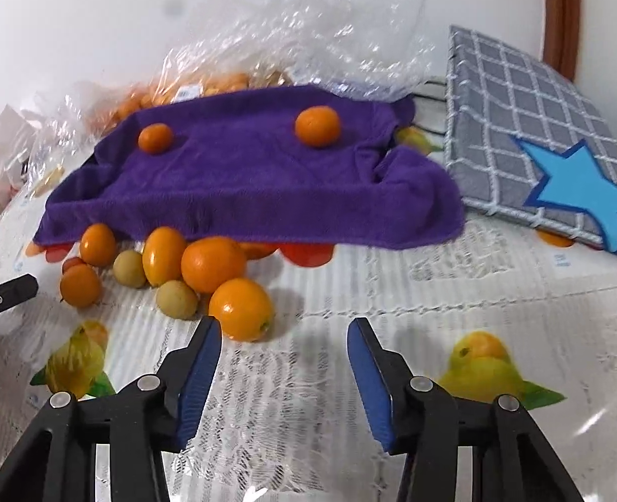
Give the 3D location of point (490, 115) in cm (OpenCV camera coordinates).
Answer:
(19.4, -13.9, 26.0)

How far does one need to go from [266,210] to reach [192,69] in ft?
1.198

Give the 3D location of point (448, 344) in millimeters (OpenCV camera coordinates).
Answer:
(77, 51, 151)

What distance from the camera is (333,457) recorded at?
118 millimetres

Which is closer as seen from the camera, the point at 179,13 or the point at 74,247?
the point at 74,247

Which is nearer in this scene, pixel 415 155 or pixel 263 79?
pixel 415 155

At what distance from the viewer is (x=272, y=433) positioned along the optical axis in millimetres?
128

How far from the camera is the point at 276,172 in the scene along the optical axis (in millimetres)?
261

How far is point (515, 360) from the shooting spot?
0.449 ft

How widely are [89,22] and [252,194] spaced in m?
0.594

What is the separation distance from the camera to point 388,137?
239 millimetres

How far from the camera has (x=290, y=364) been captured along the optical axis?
0.505ft

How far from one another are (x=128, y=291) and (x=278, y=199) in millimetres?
128

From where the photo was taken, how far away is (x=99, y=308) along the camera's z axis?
18.5 cm

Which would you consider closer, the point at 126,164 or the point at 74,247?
the point at 74,247

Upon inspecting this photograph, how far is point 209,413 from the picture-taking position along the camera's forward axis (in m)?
0.136

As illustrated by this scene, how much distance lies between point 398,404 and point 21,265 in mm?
360
